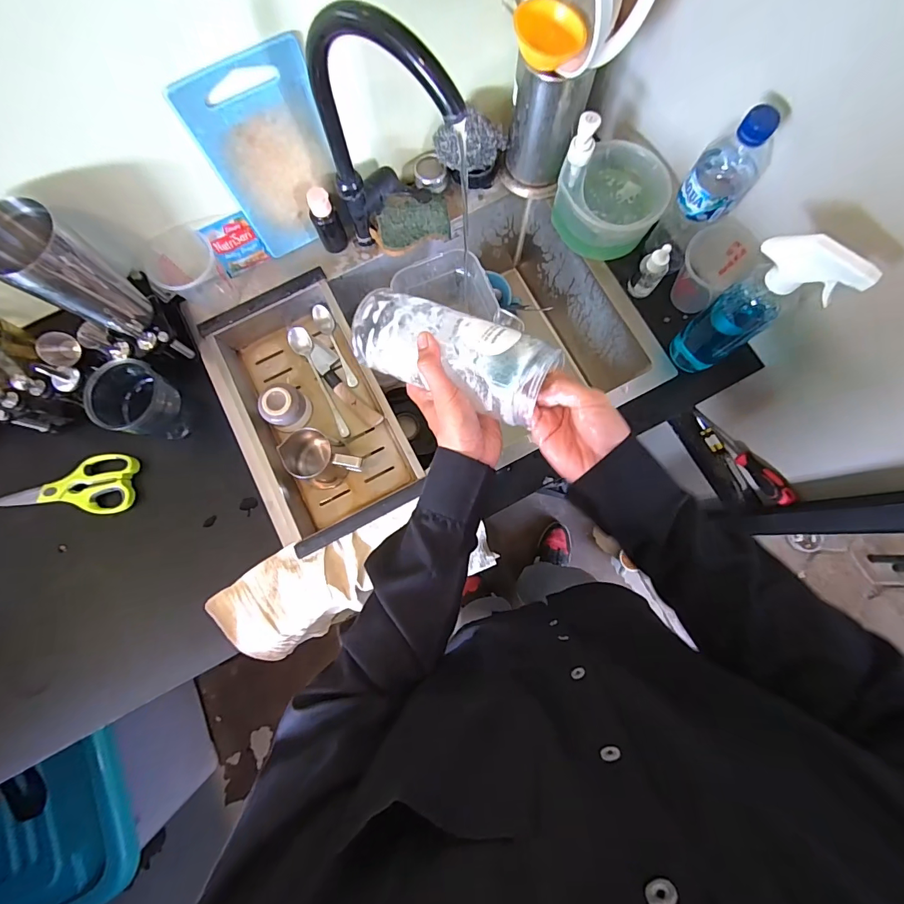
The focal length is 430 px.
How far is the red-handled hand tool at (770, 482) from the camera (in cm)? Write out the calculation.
Edge pixels: (746, 450), (786, 507)
Actual span parallel to the image plane ≈ 11.3 cm
Span in pixels = sqrt((786 - 746)^2 + (507 - 450)^2) = 70 px
Depth = focal length * actual span / span in pixels = 430 * 11.3 / 70 = 69.4 cm
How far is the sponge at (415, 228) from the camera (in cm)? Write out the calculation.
Edge pixels: (370, 230), (450, 230)
Actual span parallel to the image plane ≈ 12.0 cm
Span in pixels = 450 - 370 = 80 px
Depth = focal length * actual span / span in pixels = 430 * 12.0 / 80 = 64.5 cm
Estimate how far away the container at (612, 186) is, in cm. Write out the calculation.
Edge pixels: (645, 147), (573, 252)
Actual span parallel to the image plane ≈ 17.1 cm
Span in pixels = sqrt((645 - 573)^2 + (252 - 147)^2) = 127 px
Depth = focal length * actual span / span in pixels = 430 * 17.1 / 127 = 57.9 cm
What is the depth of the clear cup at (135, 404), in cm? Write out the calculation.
Edge pixels: (82, 398), (182, 399)
Actual span parallel to the image plane ≈ 13.1 cm
Span in pixels = sqrt((182 - 82)^2 + (399 - 398)^2) = 100 px
Depth = focal length * actual span / span in pixels = 430 * 13.1 / 100 = 56.3 cm
